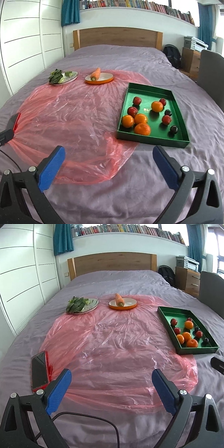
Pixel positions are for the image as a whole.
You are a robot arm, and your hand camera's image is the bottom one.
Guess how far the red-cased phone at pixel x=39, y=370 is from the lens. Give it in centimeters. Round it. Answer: 28 cm
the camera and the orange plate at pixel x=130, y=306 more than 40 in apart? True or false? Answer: false
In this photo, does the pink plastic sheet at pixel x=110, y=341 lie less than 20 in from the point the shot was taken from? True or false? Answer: true
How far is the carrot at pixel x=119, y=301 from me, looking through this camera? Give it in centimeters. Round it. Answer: 56 cm
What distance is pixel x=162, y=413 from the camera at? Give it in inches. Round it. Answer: 7 in
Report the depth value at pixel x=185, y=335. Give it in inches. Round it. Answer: 13 in
